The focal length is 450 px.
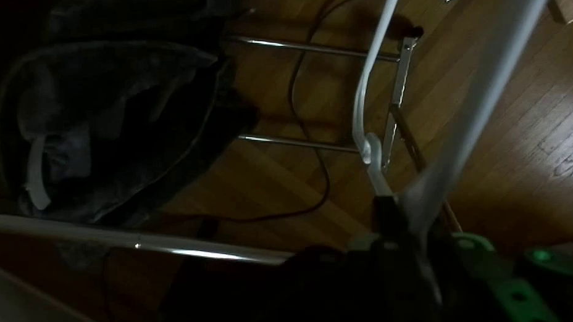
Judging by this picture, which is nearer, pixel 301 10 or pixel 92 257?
pixel 92 257

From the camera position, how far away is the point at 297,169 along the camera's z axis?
1366 mm

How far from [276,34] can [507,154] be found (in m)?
0.761

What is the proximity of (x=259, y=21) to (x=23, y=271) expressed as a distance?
3.841 ft

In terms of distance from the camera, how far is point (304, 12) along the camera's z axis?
48.01 inches

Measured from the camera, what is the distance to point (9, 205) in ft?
2.223

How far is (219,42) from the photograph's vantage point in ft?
3.579

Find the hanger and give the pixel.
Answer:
(485, 84)

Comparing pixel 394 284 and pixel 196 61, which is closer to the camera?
pixel 394 284

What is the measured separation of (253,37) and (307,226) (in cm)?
60.5

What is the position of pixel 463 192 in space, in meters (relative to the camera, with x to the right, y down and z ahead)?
(0.550, 0.097, 1.370)

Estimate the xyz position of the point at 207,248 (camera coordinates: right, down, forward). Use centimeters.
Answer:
(-8.8, 9.8, 51.1)

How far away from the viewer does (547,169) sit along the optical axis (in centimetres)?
132.4

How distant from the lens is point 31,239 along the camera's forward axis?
1548mm

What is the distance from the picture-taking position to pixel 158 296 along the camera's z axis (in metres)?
1.604

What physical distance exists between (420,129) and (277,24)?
503 millimetres

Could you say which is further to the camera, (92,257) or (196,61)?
(196,61)

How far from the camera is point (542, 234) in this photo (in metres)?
1.403
